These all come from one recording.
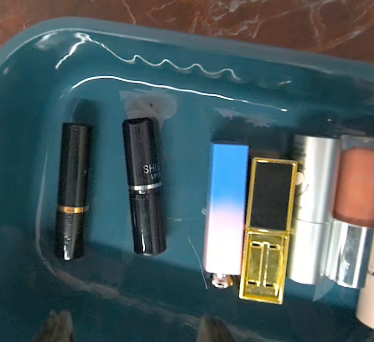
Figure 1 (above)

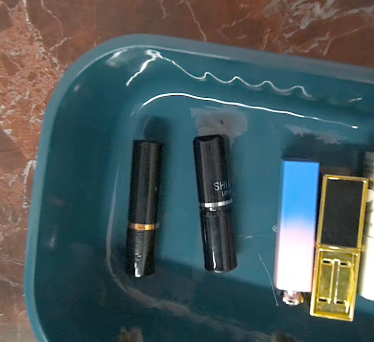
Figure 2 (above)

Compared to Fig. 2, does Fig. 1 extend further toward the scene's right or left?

right

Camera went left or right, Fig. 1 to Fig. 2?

left

